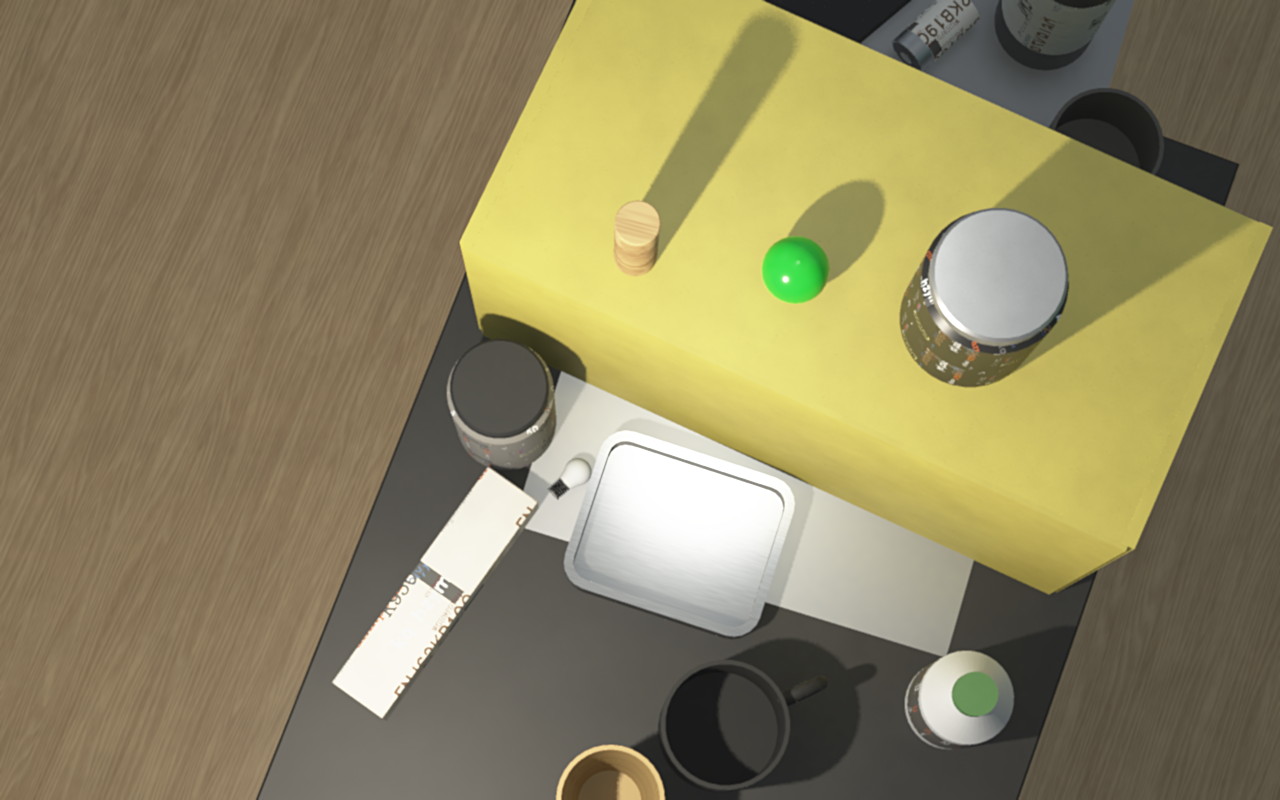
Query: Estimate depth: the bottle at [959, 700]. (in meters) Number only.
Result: 1.79
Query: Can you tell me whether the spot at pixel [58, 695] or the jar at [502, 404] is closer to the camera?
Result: jar at [502, 404]
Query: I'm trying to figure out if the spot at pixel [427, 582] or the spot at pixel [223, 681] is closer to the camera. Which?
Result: spot at pixel [427, 582]
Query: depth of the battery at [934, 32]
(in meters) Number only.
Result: 1.98
